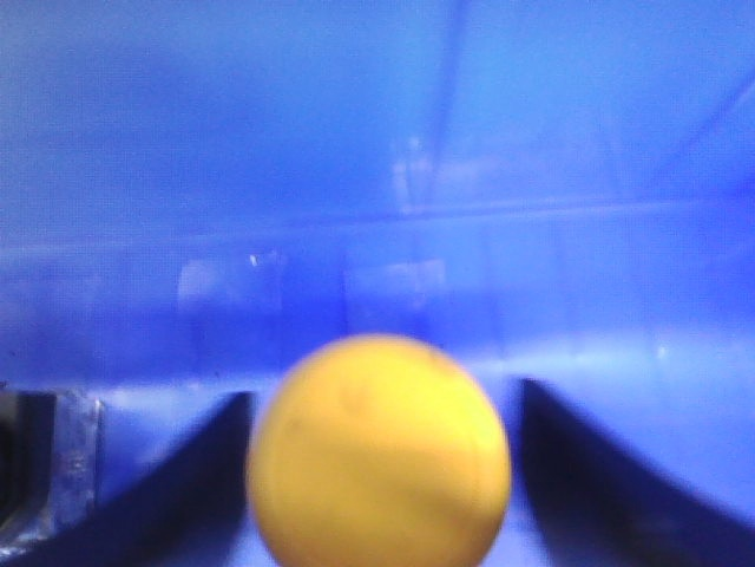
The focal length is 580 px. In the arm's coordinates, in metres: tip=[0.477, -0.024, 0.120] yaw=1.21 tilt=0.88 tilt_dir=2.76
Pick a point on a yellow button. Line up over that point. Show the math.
Yellow button: pixel (380, 456)
Where the gripper would land: (388, 429)
Error right in the image ≈ -0.002 m
Error up in the image ≈ -0.011 m
Image right, in the arm's axes = (cos(yaw), sin(yaw)) = (cos(1.21), sin(1.21)) = (0.353, 0.936)
Image up, in the arm's axes = (-sin(yaw), cos(yaw)) = (-0.936, 0.353)
Move = error right × image right + error up × image up = -0.002 × (0.353, 0.936) + (-0.011) × (-0.936, 0.353) = (0.010, -0.006) m
Goal = tip + move = (0.477, -0.024) + (0.010, -0.006) = (0.487, -0.030) m
Distance to move = √(0.010² + (-0.006)²) = 0.012 m
Lined up already (within 0.02 m)? 0.012 < 0.02, so yes
